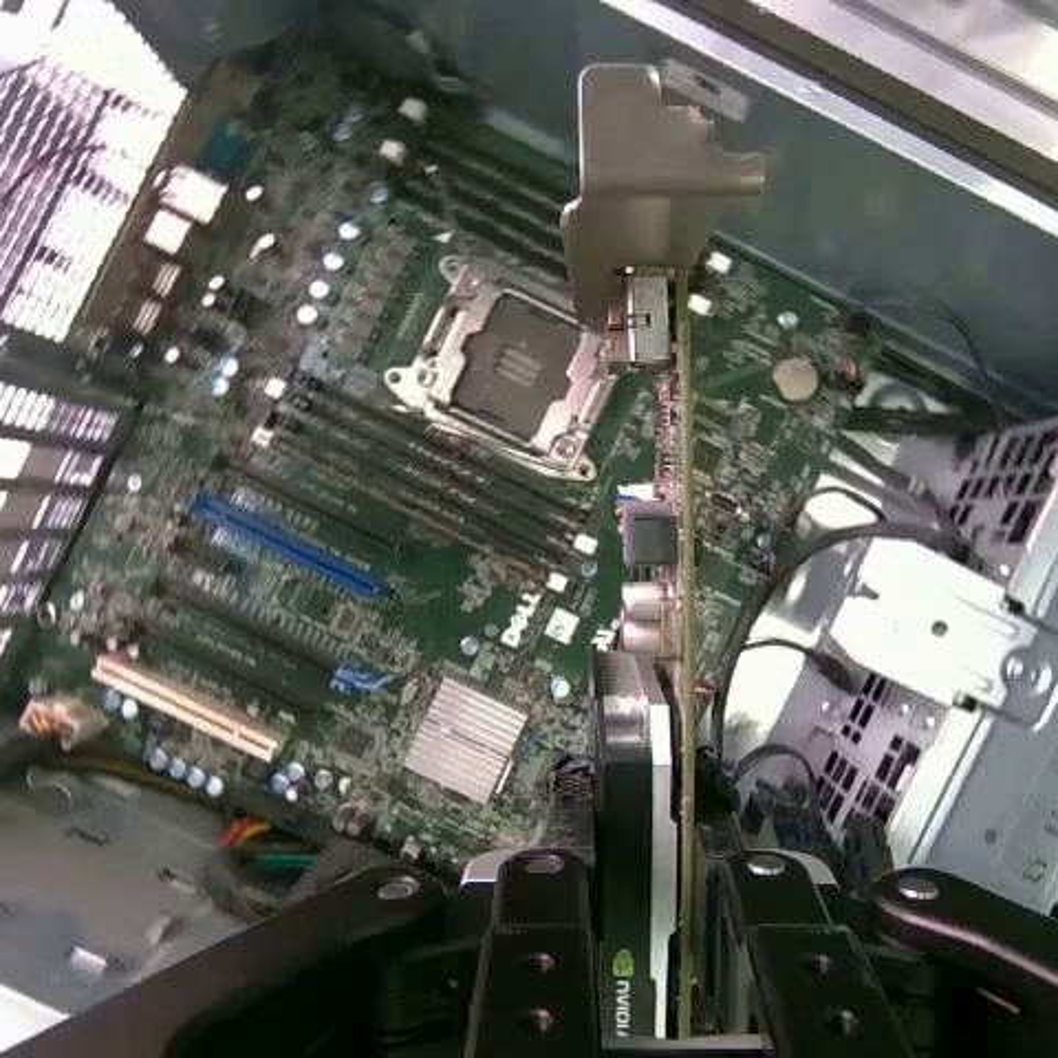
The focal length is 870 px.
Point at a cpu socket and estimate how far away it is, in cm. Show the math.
Position in the image: (508, 375)
Edges: (430, 329), (603, 406)
Apparent span = sqrt((603 - 430)^2 + (406 - 329)^2) = 189 px
Physical span: about 8.4 cm
Depth = focal length * physical span / apparent span = 870 * 8.4 / 189 = 38.7 cm
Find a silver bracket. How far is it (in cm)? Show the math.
Position in the image: (924, 622)
Edges: (926, 695), (982, 577)
Apparent span = sqrt((982 - 926)^2 + (695 - 577)^2) = 131 px
Physical span: about 4.7 cm
Depth = focal length * physical span / apparent span = 870 * 4.7 / 131 = 31.2 cm
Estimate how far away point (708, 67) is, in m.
0.256
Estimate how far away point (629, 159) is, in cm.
11.8
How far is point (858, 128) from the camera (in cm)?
24.3
